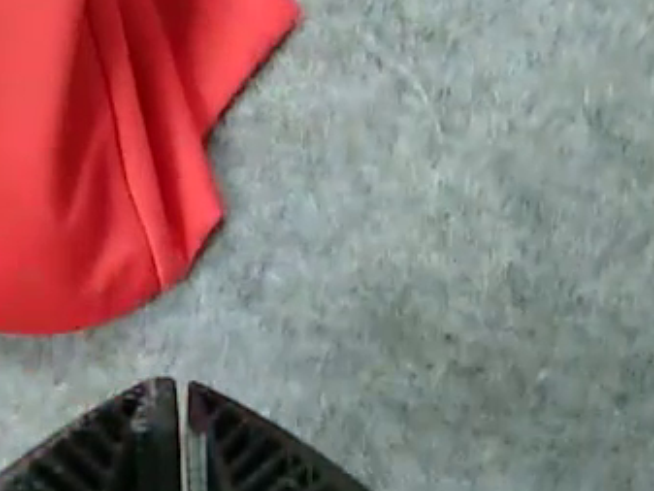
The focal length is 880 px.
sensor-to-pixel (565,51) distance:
229 millimeters
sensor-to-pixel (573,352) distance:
220 millimeters
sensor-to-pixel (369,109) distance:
221 millimeters
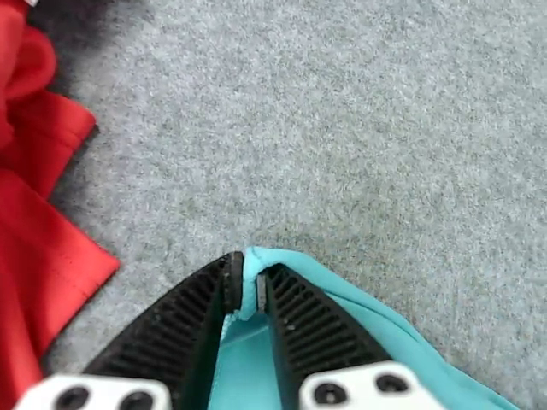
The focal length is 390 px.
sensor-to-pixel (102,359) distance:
83 millimeters
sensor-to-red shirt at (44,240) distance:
162 millimeters
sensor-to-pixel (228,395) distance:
136 millimeters
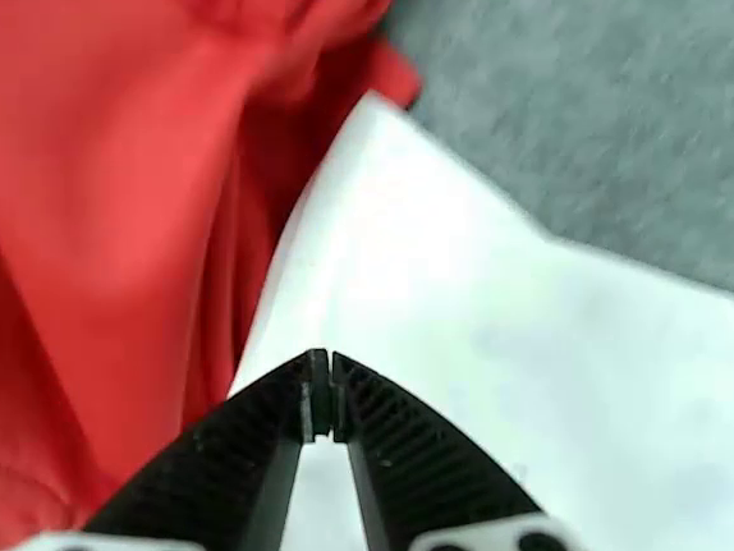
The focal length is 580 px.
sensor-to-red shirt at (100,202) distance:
156 millimeters
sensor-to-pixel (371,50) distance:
189 millimeters
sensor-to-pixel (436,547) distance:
76 millimeters
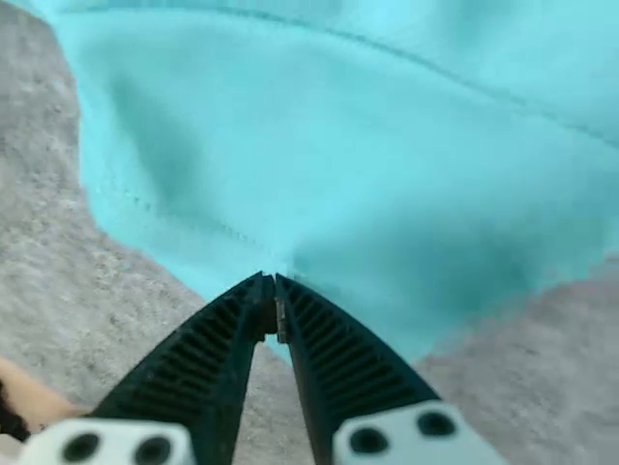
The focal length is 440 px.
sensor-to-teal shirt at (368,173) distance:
120 millimeters
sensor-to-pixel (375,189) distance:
122 millimeters
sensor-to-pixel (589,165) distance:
110 millimeters
